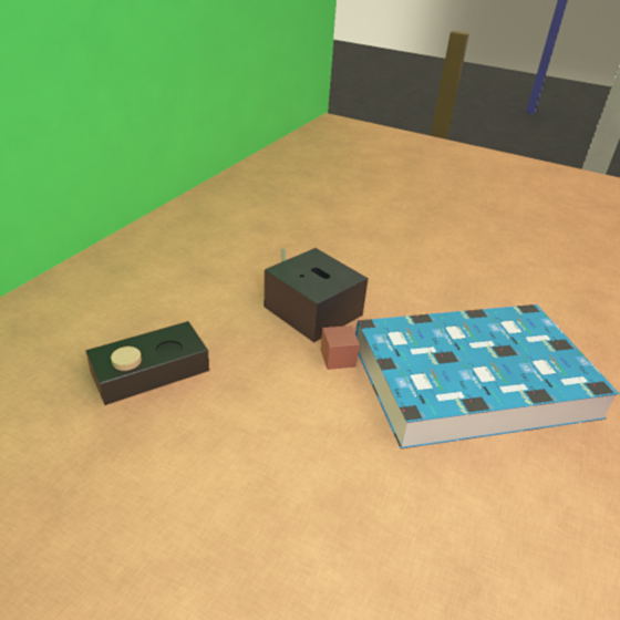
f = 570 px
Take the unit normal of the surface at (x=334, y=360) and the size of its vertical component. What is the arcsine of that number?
Around 0 deg
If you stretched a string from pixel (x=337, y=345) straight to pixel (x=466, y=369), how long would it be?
Around 13.2 cm
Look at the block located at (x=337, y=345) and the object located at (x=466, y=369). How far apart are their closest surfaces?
Around 0.7 cm
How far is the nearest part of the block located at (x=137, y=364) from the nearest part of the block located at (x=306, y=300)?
Around 10.5 cm
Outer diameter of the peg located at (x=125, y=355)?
Around 2.7 cm
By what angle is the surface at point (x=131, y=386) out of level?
Around 90 deg
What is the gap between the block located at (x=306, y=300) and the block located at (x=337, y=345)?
Around 1.5 cm
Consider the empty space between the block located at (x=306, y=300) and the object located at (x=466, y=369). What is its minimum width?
Around 3.1 cm
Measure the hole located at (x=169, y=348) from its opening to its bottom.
Around 0.3 cm
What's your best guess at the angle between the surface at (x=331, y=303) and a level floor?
Around 89 deg
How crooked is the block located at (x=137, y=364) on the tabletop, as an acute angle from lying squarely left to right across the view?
Around 31 deg
